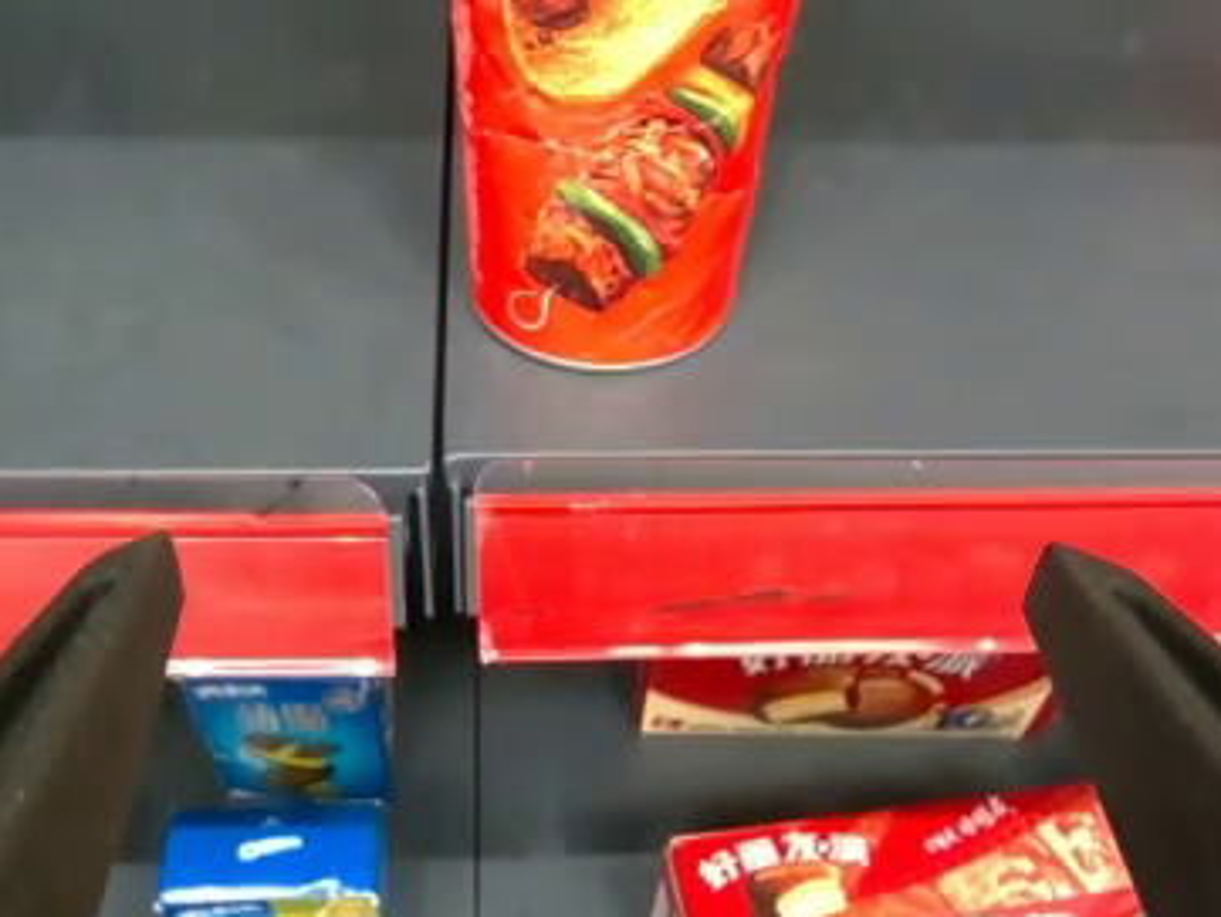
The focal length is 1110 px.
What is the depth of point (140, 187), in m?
0.312
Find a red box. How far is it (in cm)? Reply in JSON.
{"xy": [911, 915], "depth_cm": 49.6}
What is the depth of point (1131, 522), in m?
0.249
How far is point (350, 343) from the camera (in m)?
0.273
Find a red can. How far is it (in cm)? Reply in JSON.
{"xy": [607, 170], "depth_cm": 22.5}
